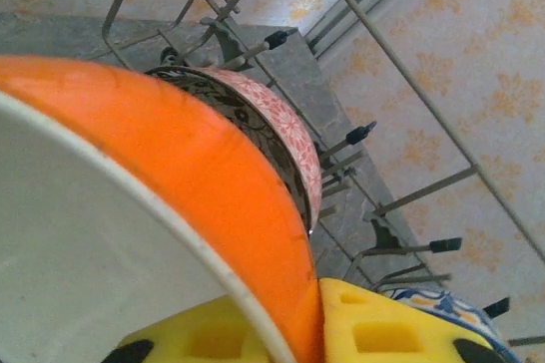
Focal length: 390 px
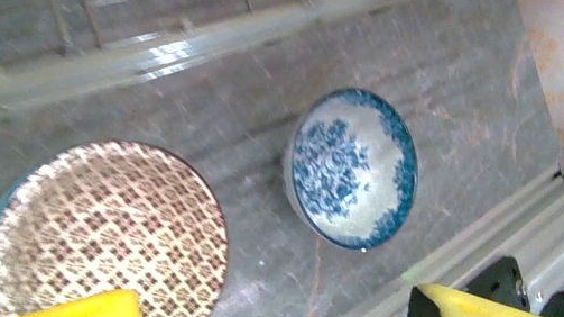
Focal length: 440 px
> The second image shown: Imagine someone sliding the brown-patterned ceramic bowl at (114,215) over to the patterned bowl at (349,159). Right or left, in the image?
right
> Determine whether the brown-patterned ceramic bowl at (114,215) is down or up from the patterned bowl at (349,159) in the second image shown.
down
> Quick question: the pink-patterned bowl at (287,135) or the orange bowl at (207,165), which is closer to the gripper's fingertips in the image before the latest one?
orange bowl
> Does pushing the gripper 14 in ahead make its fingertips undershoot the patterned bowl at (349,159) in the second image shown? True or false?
False.
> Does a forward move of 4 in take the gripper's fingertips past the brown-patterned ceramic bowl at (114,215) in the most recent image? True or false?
False.
